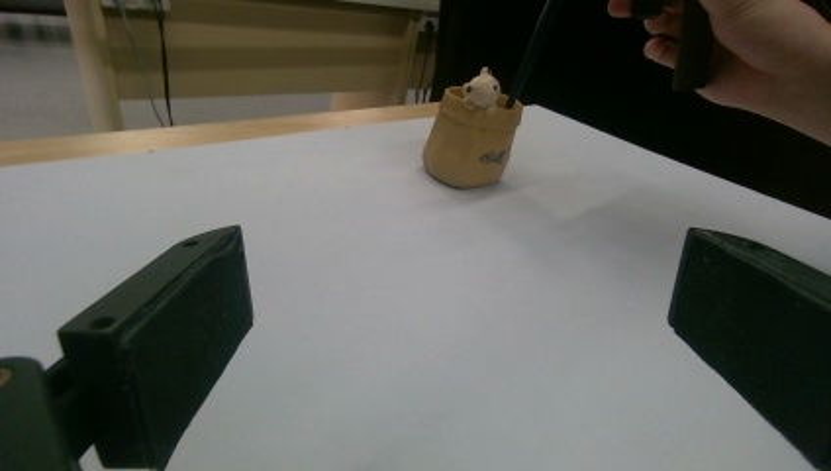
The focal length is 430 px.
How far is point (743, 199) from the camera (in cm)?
50.9
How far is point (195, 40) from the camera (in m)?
1.394
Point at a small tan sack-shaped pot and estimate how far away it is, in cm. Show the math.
Pixel: (465, 156)
Endpoints: (455, 187), (481, 109)
Size in pixels = sqrt((481 - 455)**2 + (187 - 109)**2) = 82 px
Actual size ~ 7.3 cm
Depth = focal length * actual size / size in pixels = 430 * 7.3 / 82 = 38.3 cm
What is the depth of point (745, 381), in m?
0.077
